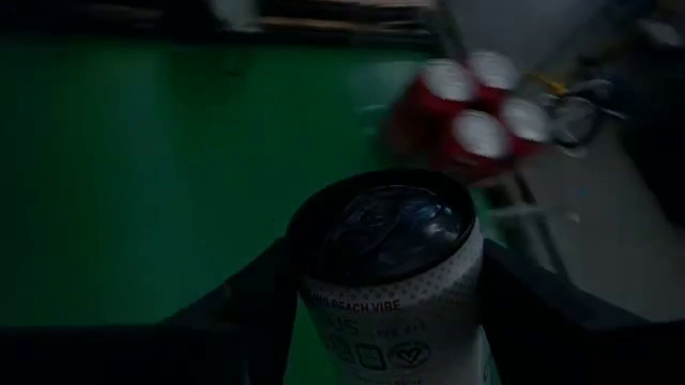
(1) What offset, measured in the gripper's frame, separates the fingertips from the red cans at <472, 118> (inches)?
Solution: 4.6 inches right, 0.2 inches up, 10.1 inches forward
(2) Say the depth of the white-and-silver soda can at <391, 283>. Use inches.
Solution: 3.1 inches
